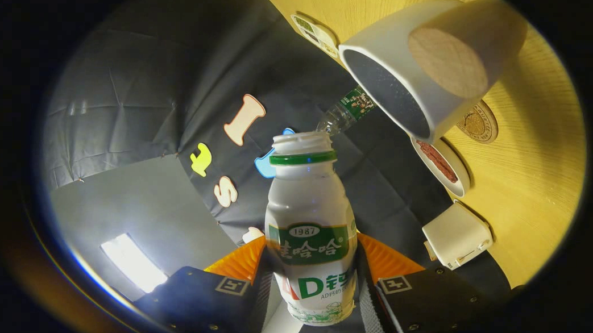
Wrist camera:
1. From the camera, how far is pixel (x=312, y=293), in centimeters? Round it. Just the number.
9
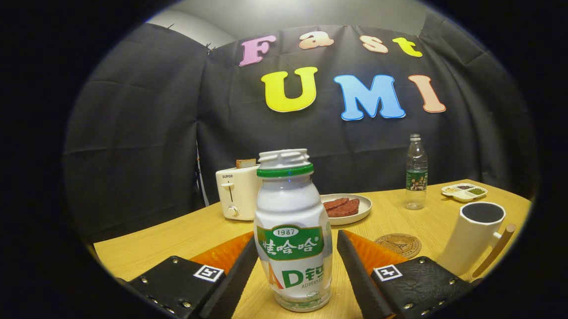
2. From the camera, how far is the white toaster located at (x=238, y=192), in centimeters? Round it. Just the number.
38
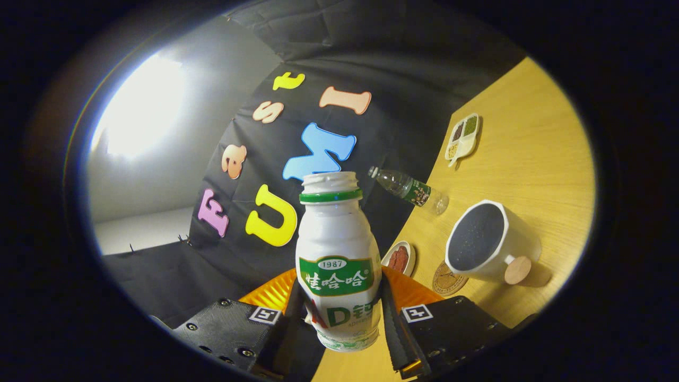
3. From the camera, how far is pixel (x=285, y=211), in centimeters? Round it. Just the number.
85
